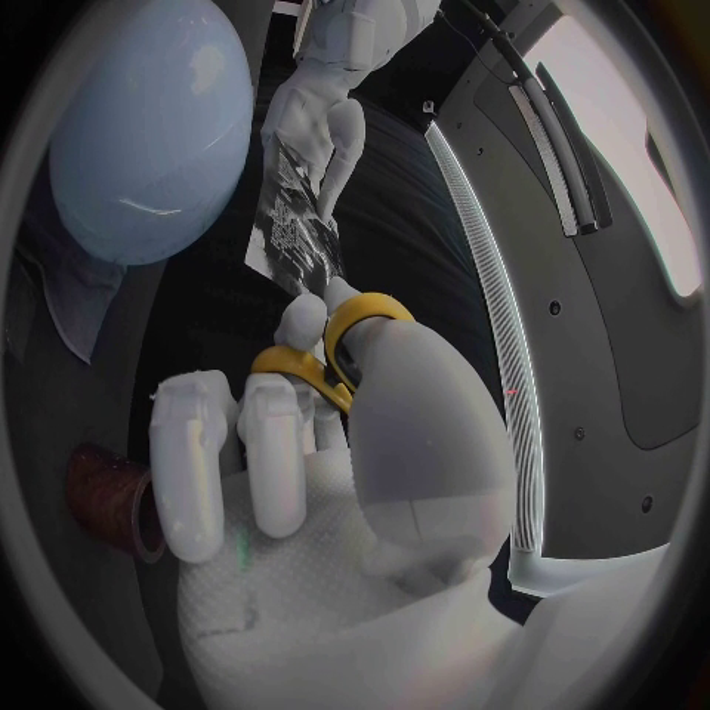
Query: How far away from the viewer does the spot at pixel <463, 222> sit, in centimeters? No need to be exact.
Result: The depth is 140 centimeters.
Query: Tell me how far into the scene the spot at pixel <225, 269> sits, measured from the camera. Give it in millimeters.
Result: The camera is 604 millimeters from the spot at pixel <225, 269>.
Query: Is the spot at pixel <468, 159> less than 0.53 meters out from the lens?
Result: nope
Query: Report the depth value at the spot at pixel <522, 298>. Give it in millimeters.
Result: I'd say 1014 millimeters.
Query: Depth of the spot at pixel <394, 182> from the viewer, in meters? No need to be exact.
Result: Approximately 1.16 meters.
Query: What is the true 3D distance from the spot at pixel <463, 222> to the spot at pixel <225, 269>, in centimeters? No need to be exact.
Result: About 176 centimeters.
